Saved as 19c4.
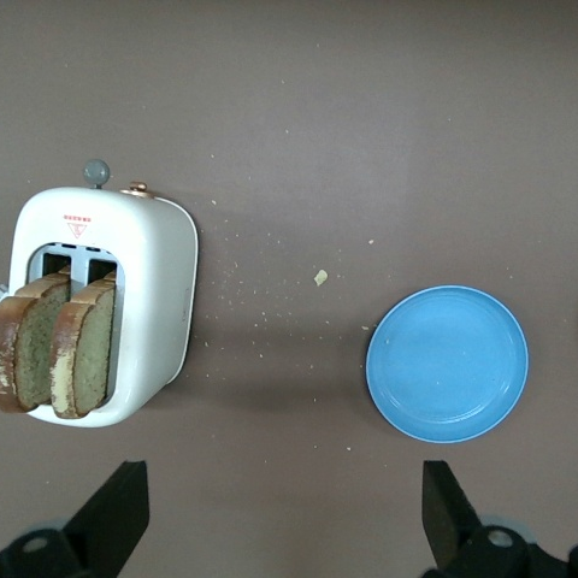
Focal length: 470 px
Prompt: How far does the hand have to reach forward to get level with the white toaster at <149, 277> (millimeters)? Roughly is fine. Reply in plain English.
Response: Still 266 mm.

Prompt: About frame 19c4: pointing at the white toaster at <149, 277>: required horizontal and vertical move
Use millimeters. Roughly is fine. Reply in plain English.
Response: Move 141 mm left and 54 mm up.

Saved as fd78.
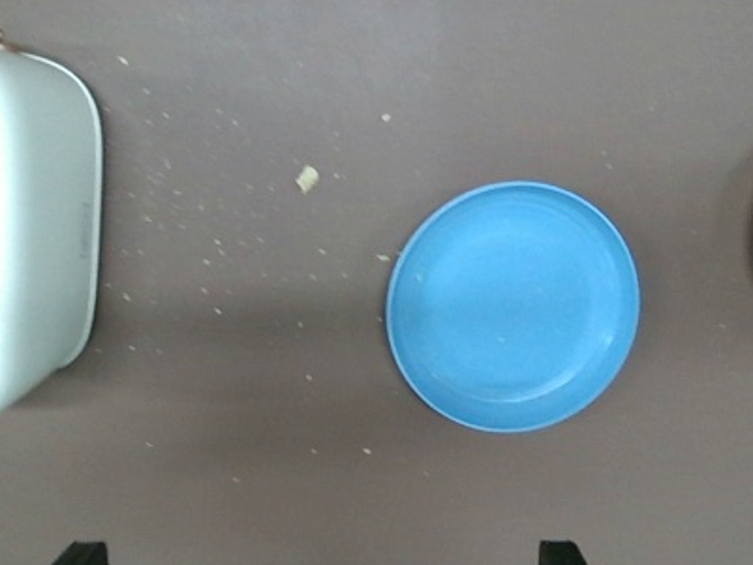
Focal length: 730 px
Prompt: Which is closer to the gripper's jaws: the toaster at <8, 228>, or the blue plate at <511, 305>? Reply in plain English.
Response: The answer is the toaster.

